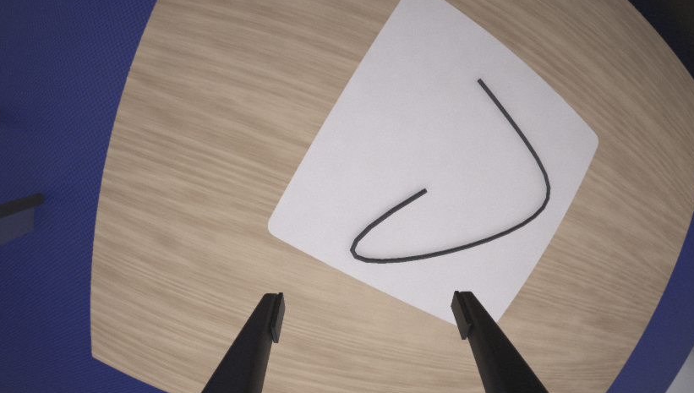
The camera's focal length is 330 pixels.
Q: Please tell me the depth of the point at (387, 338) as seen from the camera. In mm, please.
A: 415 millimetres
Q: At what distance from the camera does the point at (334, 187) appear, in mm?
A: 370 millimetres
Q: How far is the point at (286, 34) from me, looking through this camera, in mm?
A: 333 millimetres
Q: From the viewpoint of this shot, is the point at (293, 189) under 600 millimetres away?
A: yes
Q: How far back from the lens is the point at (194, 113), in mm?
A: 339 millimetres
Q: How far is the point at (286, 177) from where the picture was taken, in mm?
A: 363 millimetres
